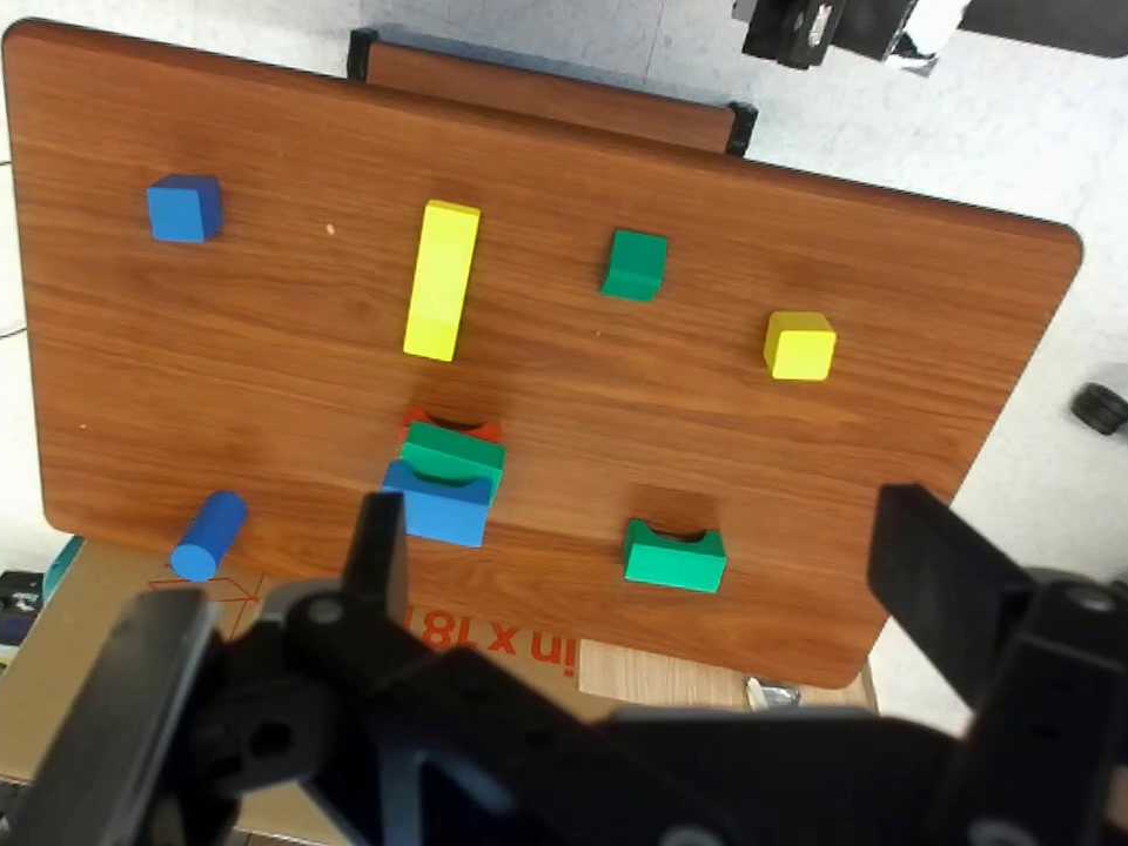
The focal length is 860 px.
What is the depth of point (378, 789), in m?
0.098
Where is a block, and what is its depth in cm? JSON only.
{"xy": [803, 336], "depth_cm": 46.8}
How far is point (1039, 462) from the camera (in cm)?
137.9
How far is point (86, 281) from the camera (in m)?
0.519
